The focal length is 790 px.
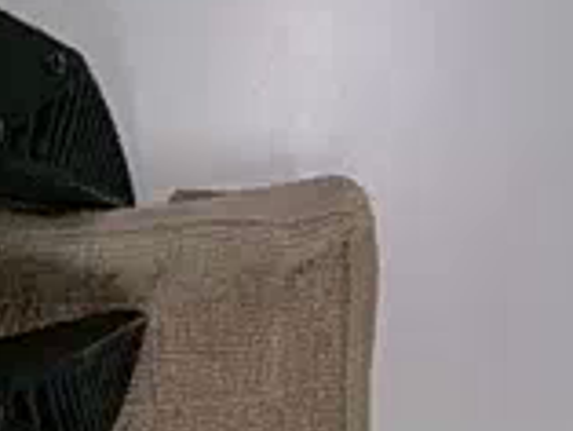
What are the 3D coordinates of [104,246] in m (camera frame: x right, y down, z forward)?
(-0.044, 0.008, 0.206)

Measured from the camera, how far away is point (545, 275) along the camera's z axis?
304mm

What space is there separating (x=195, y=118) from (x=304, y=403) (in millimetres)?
89

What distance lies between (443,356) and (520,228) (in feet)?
0.211

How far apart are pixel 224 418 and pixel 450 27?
164 mm

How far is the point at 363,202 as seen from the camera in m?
0.245

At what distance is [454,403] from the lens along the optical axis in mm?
271

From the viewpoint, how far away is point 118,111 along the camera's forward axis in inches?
8.63

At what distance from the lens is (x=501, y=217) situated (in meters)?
0.295

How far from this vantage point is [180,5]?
23.3cm

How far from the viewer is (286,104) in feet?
0.815

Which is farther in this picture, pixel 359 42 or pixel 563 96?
pixel 563 96

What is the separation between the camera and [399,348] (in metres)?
0.261

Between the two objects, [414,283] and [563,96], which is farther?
[563,96]

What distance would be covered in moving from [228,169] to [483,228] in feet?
0.349

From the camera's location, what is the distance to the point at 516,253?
29.7 centimetres

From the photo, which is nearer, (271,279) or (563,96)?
(271,279)

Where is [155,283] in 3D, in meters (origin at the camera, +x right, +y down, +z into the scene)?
(-0.034, 0.018, 0.216)

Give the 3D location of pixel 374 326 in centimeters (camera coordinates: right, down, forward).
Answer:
(2.9, 3.6, 24.9)

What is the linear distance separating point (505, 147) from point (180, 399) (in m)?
0.160

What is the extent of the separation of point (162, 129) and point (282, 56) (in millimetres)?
49
